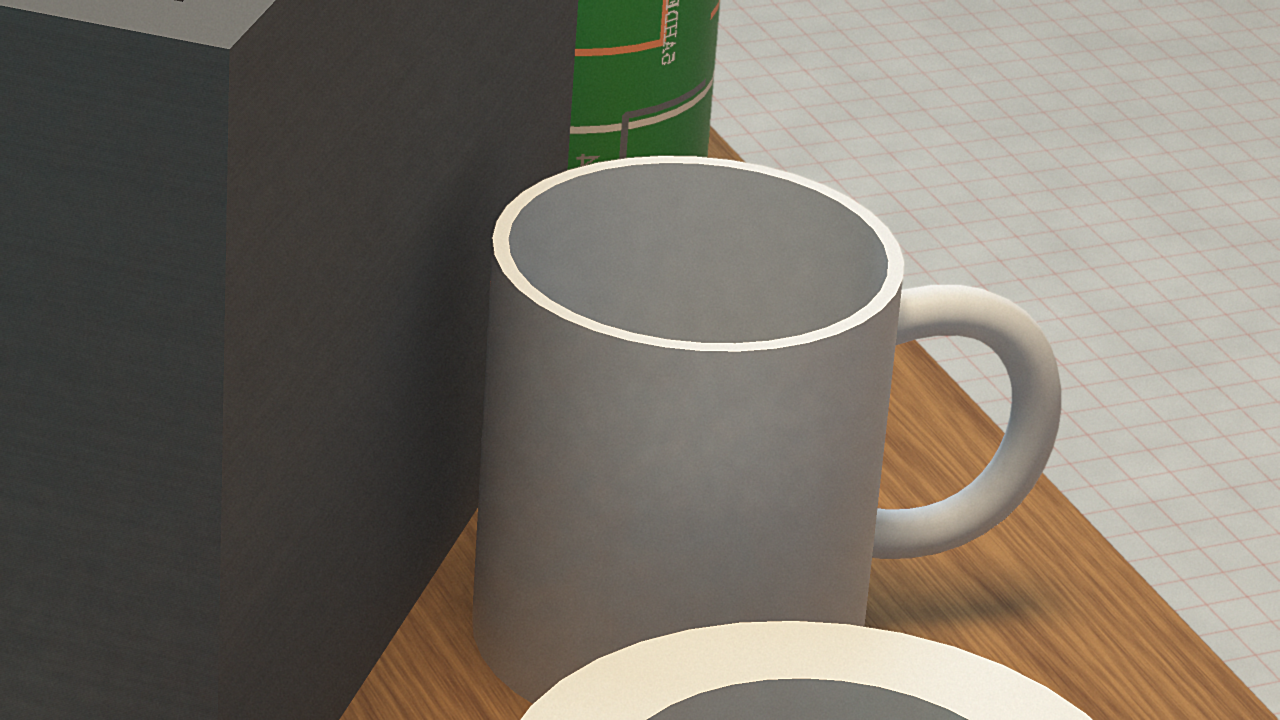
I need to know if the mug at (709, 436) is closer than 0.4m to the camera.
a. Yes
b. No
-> b
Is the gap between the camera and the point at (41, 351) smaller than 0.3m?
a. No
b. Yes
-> a
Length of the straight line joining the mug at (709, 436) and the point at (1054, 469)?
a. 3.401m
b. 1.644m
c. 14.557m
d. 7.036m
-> b
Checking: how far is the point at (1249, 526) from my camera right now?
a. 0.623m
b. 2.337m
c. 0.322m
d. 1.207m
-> b
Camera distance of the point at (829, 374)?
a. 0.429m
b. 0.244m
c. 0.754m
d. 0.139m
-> c
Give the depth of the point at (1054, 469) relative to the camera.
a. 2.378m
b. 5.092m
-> a
